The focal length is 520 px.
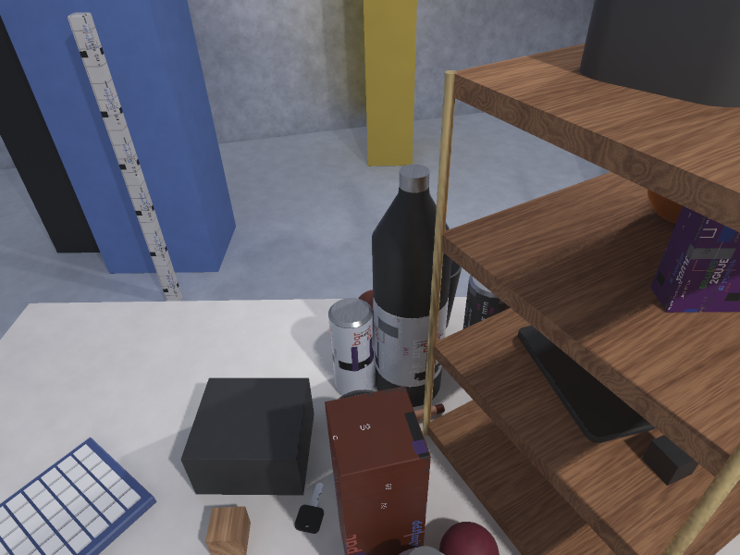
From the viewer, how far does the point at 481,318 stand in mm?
683

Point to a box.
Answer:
(251,437)

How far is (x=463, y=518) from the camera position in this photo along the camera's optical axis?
0.553 meters

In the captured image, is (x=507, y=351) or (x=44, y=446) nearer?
(x=507, y=351)

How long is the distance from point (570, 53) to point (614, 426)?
1.021 ft

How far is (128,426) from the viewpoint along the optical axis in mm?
656

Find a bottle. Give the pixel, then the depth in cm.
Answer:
[407, 287], 54.7 cm

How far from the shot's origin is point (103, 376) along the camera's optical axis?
72.4 centimetres

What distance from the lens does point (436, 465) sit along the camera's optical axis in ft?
1.977

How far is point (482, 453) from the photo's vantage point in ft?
1.951

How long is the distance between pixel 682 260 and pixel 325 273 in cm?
167.3

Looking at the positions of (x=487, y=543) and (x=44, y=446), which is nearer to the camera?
(x=487, y=543)

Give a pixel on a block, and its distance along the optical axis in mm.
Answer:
(669,461), 404 mm

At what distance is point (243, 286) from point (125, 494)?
1392 millimetres

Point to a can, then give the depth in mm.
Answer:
[351, 344], 617 mm

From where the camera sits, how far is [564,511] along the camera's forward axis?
540 mm

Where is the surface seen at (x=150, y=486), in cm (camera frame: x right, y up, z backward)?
(-25.0, -23.7, -59.1)

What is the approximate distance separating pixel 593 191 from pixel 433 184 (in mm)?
2038

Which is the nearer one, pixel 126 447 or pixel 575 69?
pixel 575 69

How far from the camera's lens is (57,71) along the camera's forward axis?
153.8 cm

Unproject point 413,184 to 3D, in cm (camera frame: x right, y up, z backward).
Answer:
(4.3, 9.0, -50.4)
